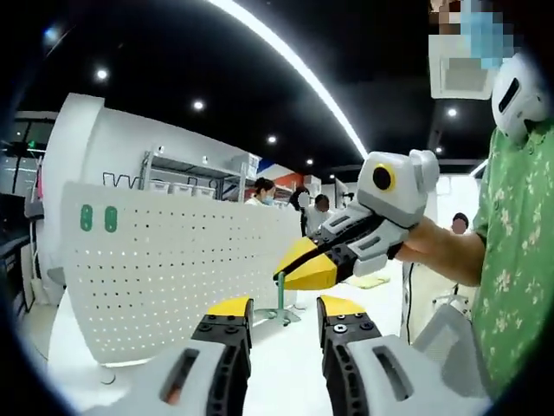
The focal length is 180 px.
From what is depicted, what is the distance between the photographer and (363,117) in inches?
112.75

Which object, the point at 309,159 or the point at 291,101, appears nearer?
the point at 291,101

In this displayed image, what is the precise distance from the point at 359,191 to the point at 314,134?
152.59 inches

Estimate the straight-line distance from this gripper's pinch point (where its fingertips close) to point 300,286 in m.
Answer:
0.027

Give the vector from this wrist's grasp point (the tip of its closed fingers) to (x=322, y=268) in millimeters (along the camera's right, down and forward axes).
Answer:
(35, -6, 13)

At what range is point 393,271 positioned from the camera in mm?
1034

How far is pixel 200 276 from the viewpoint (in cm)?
36.2

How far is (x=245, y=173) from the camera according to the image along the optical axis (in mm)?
2801

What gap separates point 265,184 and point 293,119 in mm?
1905

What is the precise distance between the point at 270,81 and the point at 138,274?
274.4 cm

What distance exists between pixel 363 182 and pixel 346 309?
0.137m

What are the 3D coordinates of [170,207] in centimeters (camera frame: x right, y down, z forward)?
(-21.9, -0.9, 31.4)

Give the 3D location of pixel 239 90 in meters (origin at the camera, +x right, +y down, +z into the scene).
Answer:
(-0.643, -1.842, 2.277)

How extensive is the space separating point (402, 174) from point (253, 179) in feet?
10.024

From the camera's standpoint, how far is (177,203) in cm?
32.6

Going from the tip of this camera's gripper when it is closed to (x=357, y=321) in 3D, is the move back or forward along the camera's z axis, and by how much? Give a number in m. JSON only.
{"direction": "back", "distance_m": 0.050}

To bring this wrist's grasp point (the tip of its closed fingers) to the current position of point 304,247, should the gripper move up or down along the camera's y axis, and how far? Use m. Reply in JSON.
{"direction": "up", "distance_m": 0.019}

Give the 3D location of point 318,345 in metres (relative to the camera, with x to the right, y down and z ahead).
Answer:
(0.099, 0.353, 0.385)

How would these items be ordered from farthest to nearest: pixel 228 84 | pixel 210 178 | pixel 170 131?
pixel 210 178, pixel 170 131, pixel 228 84

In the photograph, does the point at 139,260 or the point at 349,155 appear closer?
the point at 139,260

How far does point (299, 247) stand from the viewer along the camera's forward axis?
0.164 metres

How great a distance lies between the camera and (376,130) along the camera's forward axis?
322.7cm

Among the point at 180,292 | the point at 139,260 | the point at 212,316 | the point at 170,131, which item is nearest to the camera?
the point at 212,316

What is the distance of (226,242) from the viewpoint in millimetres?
423

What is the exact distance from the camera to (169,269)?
0.304 meters

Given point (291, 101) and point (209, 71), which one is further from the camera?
point (291, 101)

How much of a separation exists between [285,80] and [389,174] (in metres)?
2.700
